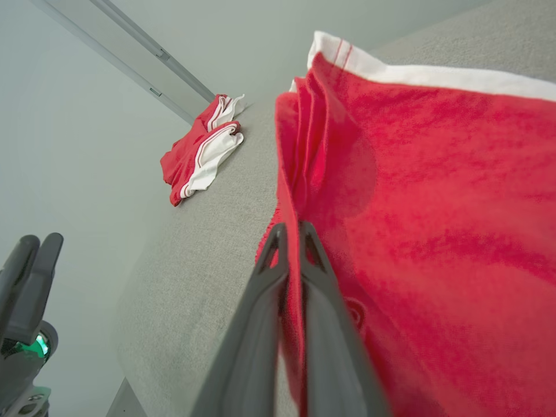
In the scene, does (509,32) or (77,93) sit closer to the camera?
(509,32)

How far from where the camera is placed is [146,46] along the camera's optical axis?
0.922 m

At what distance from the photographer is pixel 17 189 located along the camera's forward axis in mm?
723

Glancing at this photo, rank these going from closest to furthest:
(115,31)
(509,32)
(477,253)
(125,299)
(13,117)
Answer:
(477,253) < (509,32) < (125,299) < (13,117) < (115,31)

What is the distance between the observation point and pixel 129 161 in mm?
900

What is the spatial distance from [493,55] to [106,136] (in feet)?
3.102

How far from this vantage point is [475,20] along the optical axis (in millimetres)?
255

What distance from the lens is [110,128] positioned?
86.1 cm

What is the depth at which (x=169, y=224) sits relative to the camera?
0.490m

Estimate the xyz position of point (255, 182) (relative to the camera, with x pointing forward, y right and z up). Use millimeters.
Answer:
(345, -27, 32)

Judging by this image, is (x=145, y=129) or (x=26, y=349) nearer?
(x=26, y=349)

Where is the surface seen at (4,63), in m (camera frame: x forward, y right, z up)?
(0.696, -0.697, 0.370)

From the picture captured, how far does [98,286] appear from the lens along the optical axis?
0.851m

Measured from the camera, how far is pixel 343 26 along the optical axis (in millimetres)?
616

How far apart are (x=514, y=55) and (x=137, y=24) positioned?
1029 mm

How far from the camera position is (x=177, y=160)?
1.785 ft

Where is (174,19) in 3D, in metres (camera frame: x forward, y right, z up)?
(0.804, -0.297, 0.543)

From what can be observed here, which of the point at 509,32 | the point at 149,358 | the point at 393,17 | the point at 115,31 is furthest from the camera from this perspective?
the point at 115,31

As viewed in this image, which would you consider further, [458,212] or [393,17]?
[393,17]

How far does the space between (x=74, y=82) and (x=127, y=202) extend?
0.372 meters

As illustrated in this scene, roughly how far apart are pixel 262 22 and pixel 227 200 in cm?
55.1

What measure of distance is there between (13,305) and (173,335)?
18.5cm

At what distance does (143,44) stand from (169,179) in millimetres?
644
